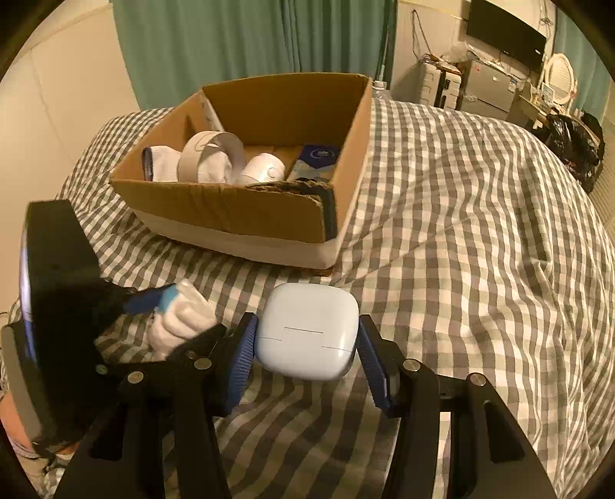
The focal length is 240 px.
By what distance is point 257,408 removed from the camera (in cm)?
13.6

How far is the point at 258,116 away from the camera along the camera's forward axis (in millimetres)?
271

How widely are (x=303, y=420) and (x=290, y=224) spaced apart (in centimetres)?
11.9

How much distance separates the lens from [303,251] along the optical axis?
0.17m

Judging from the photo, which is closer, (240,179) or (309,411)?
(309,411)

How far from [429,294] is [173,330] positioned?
0.18 m

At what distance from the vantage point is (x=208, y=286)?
0.697ft

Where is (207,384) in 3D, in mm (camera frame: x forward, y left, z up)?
(63, 32, -40)

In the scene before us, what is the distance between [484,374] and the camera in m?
0.10

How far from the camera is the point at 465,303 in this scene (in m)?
0.14

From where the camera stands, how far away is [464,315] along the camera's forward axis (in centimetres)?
13.7

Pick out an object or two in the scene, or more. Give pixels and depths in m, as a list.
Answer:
- dark blue packet (317, 159): 0.251 m
- rolled white sock (161, 163): 0.200 m
- white rounded earbud case (307, 330): 0.100 m
- box (246, 215): 0.147 m

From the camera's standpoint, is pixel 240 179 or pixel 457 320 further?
pixel 240 179

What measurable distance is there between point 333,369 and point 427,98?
184.9 cm

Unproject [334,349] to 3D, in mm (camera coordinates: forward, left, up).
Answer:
(95, -11, -38)

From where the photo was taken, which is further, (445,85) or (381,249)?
(445,85)

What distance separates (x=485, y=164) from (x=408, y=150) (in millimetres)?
106

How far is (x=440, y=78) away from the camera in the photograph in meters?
1.06
